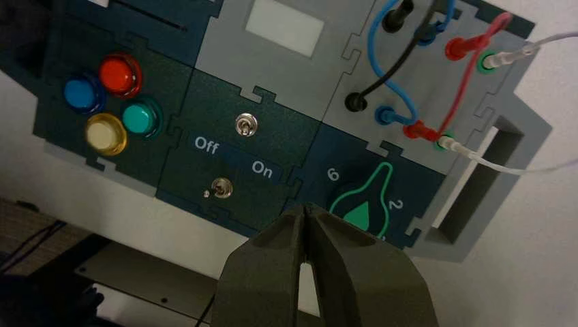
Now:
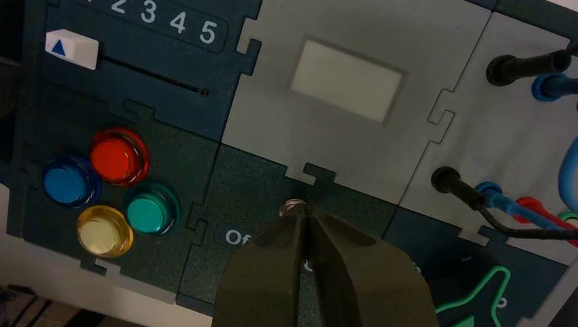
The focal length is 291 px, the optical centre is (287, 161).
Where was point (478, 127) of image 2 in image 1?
[377, 63]
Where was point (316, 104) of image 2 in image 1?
[263, 41]
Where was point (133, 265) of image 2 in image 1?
[126, 163]
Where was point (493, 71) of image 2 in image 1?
[386, 22]
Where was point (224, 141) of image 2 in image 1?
[197, 66]
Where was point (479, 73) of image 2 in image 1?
[377, 22]
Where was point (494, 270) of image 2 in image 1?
[381, 164]
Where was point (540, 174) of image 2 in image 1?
[423, 101]
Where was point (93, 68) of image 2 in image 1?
[106, 6]
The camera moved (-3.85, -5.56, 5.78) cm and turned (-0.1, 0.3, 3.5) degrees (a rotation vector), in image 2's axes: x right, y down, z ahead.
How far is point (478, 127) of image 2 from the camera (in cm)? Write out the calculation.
Same point in image 1: (377, 63)
Lens distortion: small
Corrected for the turn = (377, 63) rotated by (0.1, -0.3, -3.5) degrees = (369, 57)
Parallax in x = 369 − 478 = -109 px
Pixels from centre = 369 − 287 = 82 px
Depth = (focal length × move right − pixels from centre × move ahead) / parallax = (291 × (-3.85) − 82 × 5.78) / (-109) = (-1120.35 − 473.96) / (-109) = -1594.31 / (-109) = 14.6 cm
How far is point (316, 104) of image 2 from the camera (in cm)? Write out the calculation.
Same point in image 1: (263, 41)
Lens distortion: small
Corrected for the turn = (263, 41) rotated by (0.1, -0.3, -3.5) degrees = (254, 42)
Parallax in x = 254 − 316 = -62 px
Pixels from centre = 254 − 287 = -33 px
Depth = (focal length × move right − pixels from centre × move ahead) / parallax = (291 × (-3.85) − (-33) × 5.78) / (-62) = (-1120.35 − (-190.74)) / (-62) = -929.61 / (-62) = 15.0 cm
